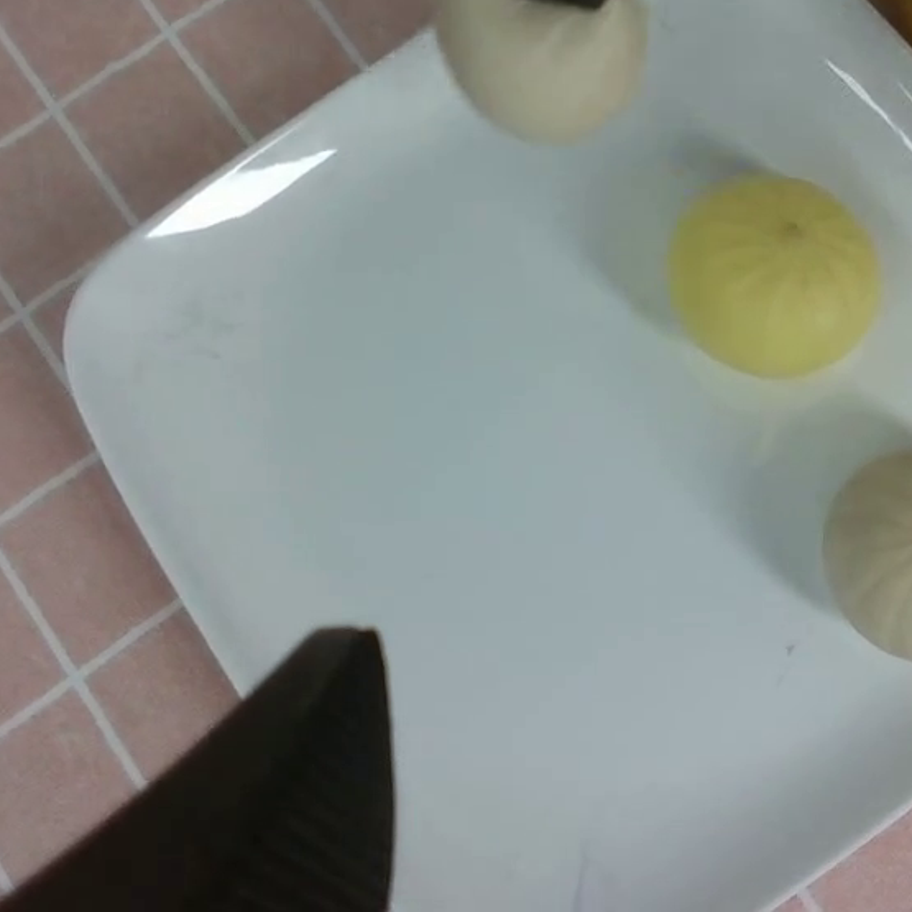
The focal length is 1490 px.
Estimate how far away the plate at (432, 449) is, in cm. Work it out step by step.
Real span ≈ 24.9 cm
Opposite edges: (376, 66), (908, 803)
Span in pixels = √((908 − 376)² + (803 − 66)²) = 909 px
Distance = focal length × real span ÷ span in pixels = 1490 × 24.9 ÷ 909 = 40.8 cm
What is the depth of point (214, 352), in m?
0.423
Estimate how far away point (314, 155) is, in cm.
43.2
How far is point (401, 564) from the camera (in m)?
0.403
